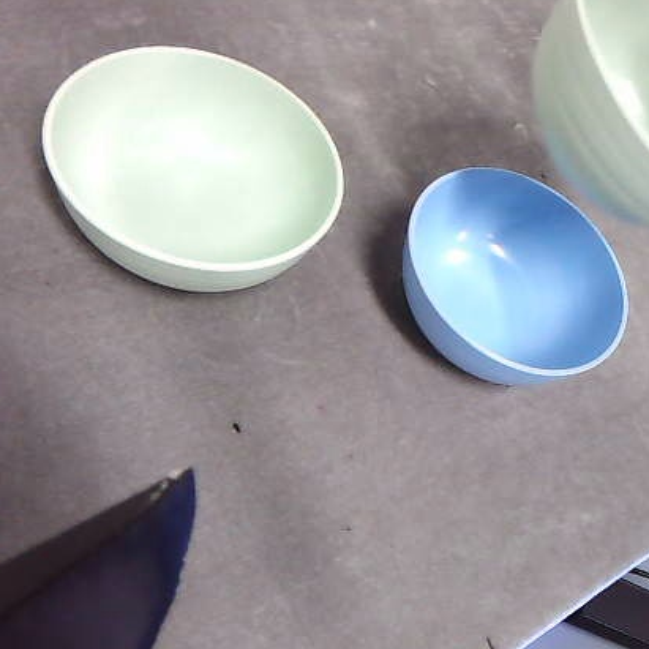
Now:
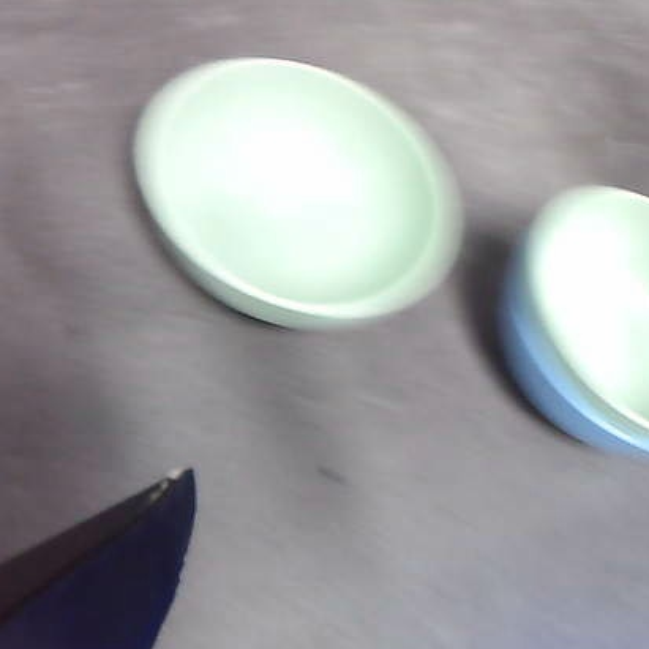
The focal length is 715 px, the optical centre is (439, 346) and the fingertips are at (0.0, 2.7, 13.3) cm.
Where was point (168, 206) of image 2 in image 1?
[79, 187]
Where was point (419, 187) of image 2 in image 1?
[320, 158]
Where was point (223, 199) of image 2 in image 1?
[133, 180]
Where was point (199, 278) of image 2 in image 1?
[111, 251]
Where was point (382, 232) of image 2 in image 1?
[289, 202]
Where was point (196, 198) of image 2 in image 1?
[106, 178]
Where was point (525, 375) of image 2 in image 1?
[428, 325]
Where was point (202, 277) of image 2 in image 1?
[114, 249]
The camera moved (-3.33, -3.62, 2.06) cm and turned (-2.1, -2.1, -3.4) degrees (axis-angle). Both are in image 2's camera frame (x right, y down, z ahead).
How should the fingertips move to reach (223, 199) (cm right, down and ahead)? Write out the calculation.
Same point in image 1: (133, 180)
Lens distortion: small
With the camera's turn undone = (133, 180) rotated by (2.1, 2.1, 3.4) degrees = (172, 138)
Disparity in y = 138 - 199 = -61 px
Pixels from centre = 138 - 346 = -208 px
Depth = (focal length * move down - pixels from centre * move ahead) / disparity = (715 * (-3.62) - (-208) * 2.06) / (-61) = (-2588.3 - (-428.48)) / (-61) = -2159.82 / (-61) = 35.4 cm
Right of the camera = (x - centre x) * depth / focal length = (223 - 439) * 35.4 / 715 = -10.7 cm
Down from the camera = (y - centre y) * depth / focal length = (199 - 346) * 35.4 / 715 = -7.3 cm
Offset = (right, down, depth) - fingertips = (-10.7, -7.3, 35.4) - (0.0, 2.7, 13.3) = (-10.7, -10.0, 22.1) cm
Is that point where the fingertips would close? no
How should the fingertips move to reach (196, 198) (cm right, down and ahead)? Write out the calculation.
Same point in image 1: (106, 178)
Lens distortion: small
With the camera's turn undone = (106, 178) rotated by (2.1, 2.1, 3.4) degrees = (145, 134)
Disparity in y = 134 - 198 = -64 px
Pixels from centre = 134 - 346 = -212 px
Depth = (focal length * move down - pixels from centre * move ahead) / disparity = (715 * (-3.62) - (-212) * 2.06) / (-64) = (-2588.3 - (-436.72)) / (-64) = -2151.58 / (-64) = 33.6 cm
Right of the camera = (x - centre x) * depth / focal length = (196 - 439) * 33.6 / 715 = -11.4 cm
Down from the camera = (y - centre y) * depth / focal length = (198 - 346) * 33.6 / 715 = -7.0 cm
Offset = (right, down, depth) - fingertips = (-11.4, -7.0, 33.6) - (0.0, 2.7, 13.3) = (-11.4, -9.7, 20.3) cm
Is that point where the fingertips would close? no
